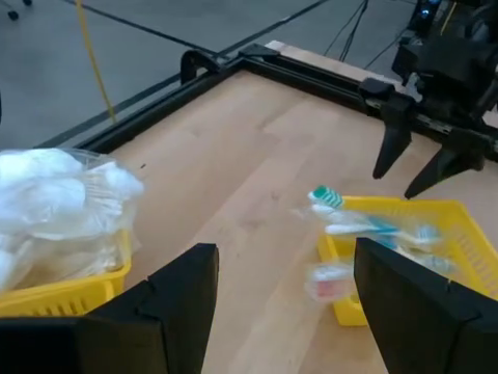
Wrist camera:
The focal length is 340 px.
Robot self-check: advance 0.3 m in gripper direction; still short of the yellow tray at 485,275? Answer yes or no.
no
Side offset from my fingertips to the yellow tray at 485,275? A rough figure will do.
right by 0.19 m
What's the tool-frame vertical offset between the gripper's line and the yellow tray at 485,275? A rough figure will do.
down by 0.11 m
